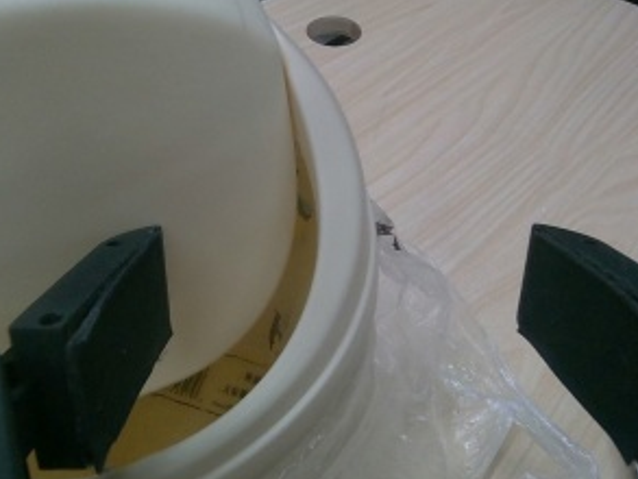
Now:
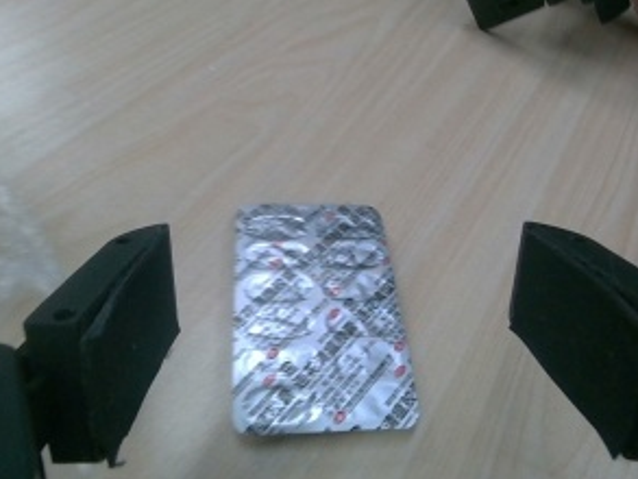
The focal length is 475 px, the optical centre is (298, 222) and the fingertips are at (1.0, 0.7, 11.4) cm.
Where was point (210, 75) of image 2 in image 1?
[543, 216]
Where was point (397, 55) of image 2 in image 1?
out of view
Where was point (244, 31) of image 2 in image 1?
[560, 172]
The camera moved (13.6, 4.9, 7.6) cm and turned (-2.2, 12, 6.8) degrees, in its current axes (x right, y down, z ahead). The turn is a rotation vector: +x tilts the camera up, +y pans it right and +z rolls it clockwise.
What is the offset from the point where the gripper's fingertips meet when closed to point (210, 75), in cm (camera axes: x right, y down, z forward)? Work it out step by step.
Same point in image 1: (543, 216)
Lens distortion: small
Corrected for the turn = (543, 216) rotated by (2.2, -12, -6.8) degrees = (425, 178)
Disparity in x = 425 − 210 = 215 px
Pixels from centre = 425 − 298 = 127 px
Depth = (focal length × move right − pixels from centre × move ahead) ÷ disparity = (475 × 13.6 − 127 × 7.6) ÷ 215 = (6460 − 965.2) ÷ 215 = 5494.8 ÷ 215 = 25.6 cm
Right of the camera = (x − centre x) × depth ÷ focal length = (210 − 298) × 25.6 ÷ 475 = -4.7 cm
Down from the camera = (y − centre y) × depth ÷ focal length = (75 − 222) × 25.6 ÷ 475 = -7.9 cm
Offset = (right, down, depth) − fingertips = (-4.7, -7.9, 25.6) − (1.0, 0.7, 11.4) = (-5.7, -8.6, 14.2) cm
Between the fingers? no
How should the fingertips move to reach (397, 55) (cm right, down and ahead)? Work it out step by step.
Same point in image 1: out of view, so can't triangulate
Depth ≈ 28.2 cm
Right of the camera = (x − centre x) × depth ÷ focal length = (397 − 298) × 28.2 ÷ 475 = 5.9 cm
Down from the camera = (y − centre y) × depth ÷ focal length = (55 − 222) × 28.2 ÷ 475 = -9.9 cm
Offset = (right, down, depth) − fingertips = (5.9, -9.9, 28.2) − (1.0, 0.7, 11.4) = (4.9, -10.6, 16.8) cm
Between the fingers? no
